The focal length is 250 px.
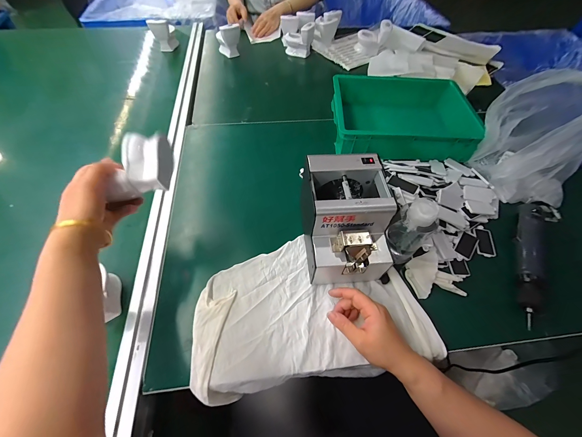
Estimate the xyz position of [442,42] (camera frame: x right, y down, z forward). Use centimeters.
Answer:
(56.9, -66.0, 95.4)

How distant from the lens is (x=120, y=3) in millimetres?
1228

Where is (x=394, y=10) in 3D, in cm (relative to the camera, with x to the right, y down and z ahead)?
(54.5, -108.9, 133.4)

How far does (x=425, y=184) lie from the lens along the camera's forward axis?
0.52 meters

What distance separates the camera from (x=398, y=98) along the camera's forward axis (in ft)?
2.41

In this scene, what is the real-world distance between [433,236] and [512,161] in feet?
0.80

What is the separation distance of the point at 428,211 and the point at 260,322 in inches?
12.55

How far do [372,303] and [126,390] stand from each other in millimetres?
378

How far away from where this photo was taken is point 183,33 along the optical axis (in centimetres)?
100.8

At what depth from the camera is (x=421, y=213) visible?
389 mm

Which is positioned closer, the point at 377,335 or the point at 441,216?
the point at 377,335

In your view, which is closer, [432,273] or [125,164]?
[125,164]

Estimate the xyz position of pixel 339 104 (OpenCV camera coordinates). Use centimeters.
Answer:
(11.6, -27.4, 61.2)

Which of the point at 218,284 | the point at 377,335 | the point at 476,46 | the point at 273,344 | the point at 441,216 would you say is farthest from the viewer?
the point at 476,46

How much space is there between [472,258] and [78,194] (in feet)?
2.09

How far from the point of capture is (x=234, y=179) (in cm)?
67.2

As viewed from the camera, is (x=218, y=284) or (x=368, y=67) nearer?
(x=218, y=284)

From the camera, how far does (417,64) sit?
0.80 meters

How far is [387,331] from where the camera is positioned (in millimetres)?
355

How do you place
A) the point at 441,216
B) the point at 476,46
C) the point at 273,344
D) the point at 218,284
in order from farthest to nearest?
the point at 476,46 → the point at 441,216 → the point at 218,284 → the point at 273,344

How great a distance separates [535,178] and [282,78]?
811mm

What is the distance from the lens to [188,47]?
911 mm

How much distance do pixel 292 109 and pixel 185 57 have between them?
0.43 m
